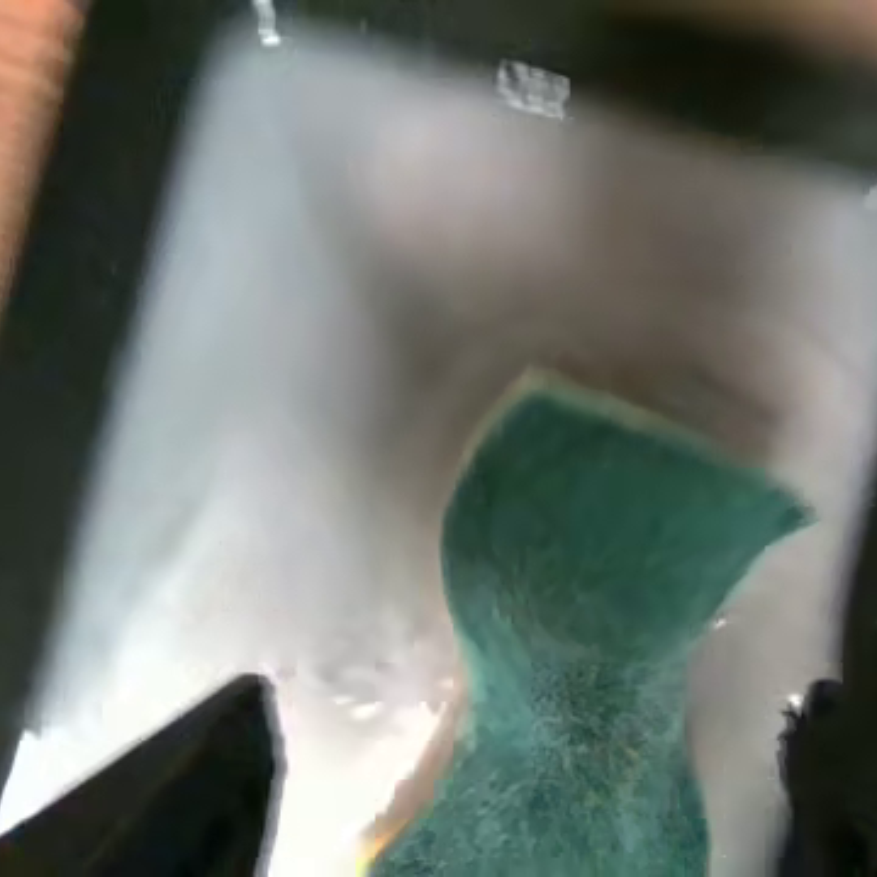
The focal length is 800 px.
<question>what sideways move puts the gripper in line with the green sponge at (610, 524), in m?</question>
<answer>About 0.014 meters right, I think.</answer>
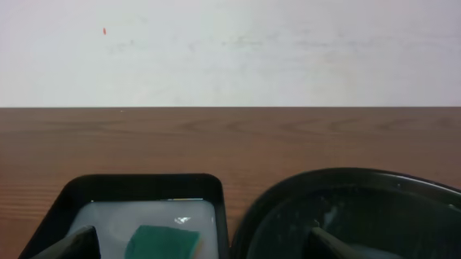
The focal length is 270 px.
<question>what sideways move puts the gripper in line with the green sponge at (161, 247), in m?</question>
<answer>About 0.038 meters left, I think.</answer>
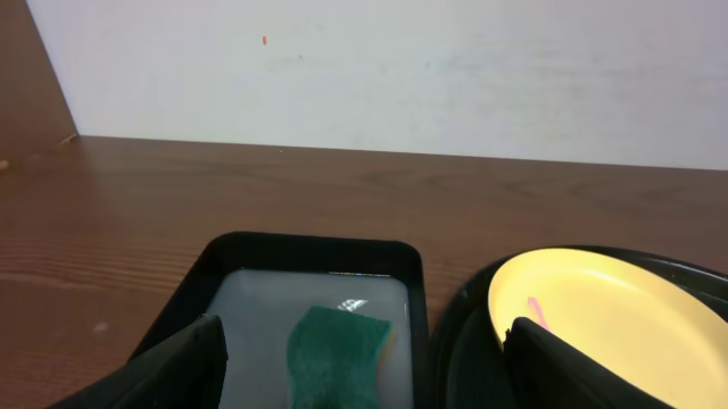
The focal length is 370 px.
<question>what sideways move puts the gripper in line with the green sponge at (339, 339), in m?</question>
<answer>About 0.018 meters left, I think.</answer>
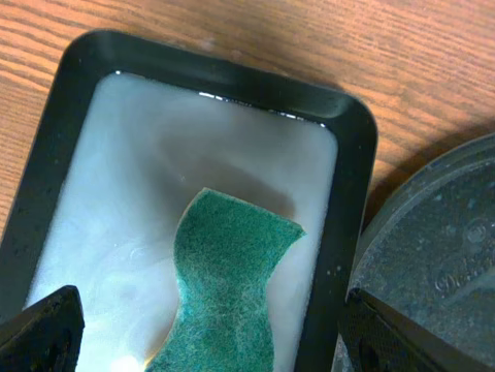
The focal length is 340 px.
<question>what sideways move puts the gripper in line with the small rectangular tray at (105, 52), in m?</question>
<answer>About 0.066 meters left, I think.</answer>
